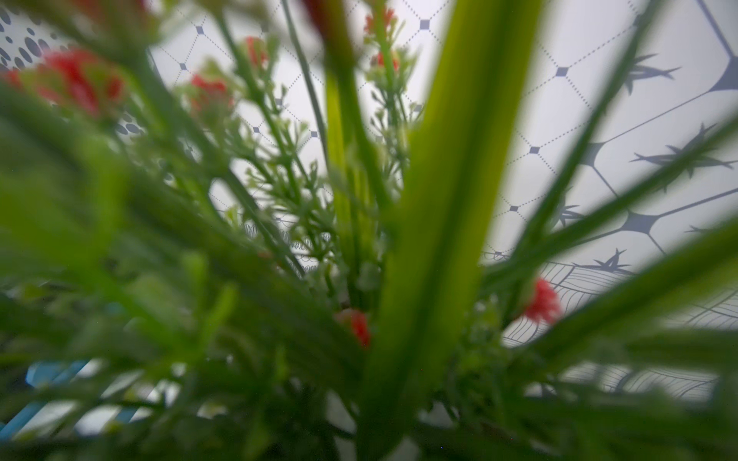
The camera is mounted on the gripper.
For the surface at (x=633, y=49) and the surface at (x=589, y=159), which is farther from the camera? the surface at (x=589, y=159)
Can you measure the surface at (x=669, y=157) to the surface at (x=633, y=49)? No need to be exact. 9 cm
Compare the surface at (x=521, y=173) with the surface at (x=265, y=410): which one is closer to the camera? the surface at (x=265, y=410)
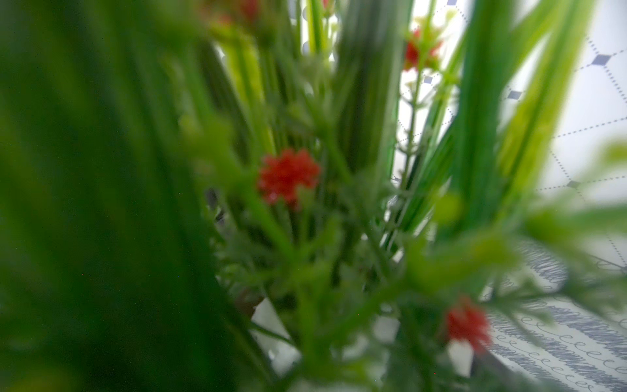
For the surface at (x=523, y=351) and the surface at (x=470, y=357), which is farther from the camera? the surface at (x=523, y=351)
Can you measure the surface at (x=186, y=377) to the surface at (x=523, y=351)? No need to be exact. 42 cm
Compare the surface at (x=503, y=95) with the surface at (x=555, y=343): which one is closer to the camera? the surface at (x=503, y=95)
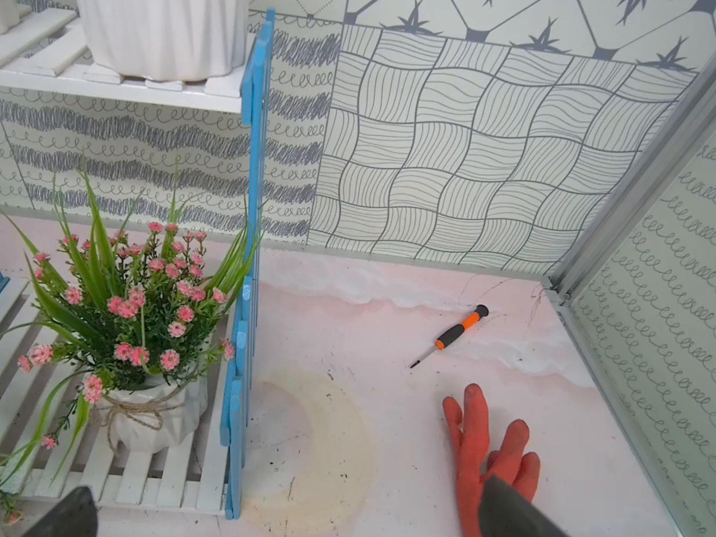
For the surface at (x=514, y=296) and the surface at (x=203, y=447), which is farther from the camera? the surface at (x=514, y=296)
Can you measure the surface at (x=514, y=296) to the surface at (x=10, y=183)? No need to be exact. 72 cm
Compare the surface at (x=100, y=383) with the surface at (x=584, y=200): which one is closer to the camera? the surface at (x=100, y=383)
